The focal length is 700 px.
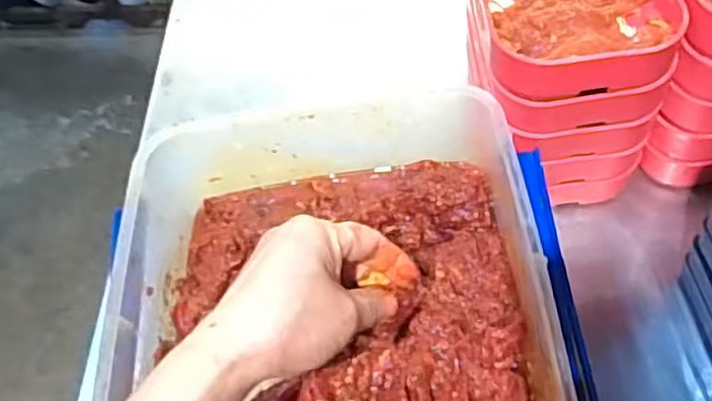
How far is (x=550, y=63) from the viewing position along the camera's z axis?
404 millimetres

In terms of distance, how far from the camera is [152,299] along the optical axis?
0.467 m

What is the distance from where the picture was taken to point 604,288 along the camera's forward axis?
50.9 cm

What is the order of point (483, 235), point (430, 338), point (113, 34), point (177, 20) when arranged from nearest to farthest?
point (430, 338), point (483, 235), point (177, 20), point (113, 34)

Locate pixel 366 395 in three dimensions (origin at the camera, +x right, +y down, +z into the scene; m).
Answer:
(0.008, 0.119, 0.435)

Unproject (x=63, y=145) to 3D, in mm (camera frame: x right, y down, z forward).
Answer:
(-626, -123, 1589)

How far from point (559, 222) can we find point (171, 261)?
29.2 cm

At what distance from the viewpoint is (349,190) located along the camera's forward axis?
53.4 cm

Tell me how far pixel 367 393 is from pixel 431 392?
0.040 m

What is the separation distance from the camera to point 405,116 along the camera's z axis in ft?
1.607

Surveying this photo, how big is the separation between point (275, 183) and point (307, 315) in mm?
226

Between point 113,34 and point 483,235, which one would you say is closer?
point 483,235

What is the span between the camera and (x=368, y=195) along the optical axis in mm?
524

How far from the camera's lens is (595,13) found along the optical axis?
0.419 metres

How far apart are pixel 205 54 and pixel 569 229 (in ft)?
1.306

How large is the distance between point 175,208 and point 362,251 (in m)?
0.192

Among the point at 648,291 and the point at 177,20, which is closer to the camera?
the point at 648,291

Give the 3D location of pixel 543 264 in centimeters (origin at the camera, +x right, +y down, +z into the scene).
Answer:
(11.0, 3.7, 39.7)

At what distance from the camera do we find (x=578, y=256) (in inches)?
20.75

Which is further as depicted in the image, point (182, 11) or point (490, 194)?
point (182, 11)

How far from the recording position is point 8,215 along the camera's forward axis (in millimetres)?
1608

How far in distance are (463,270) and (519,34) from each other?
6.32 inches

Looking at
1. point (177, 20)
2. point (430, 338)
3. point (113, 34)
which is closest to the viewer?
point (430, 338)
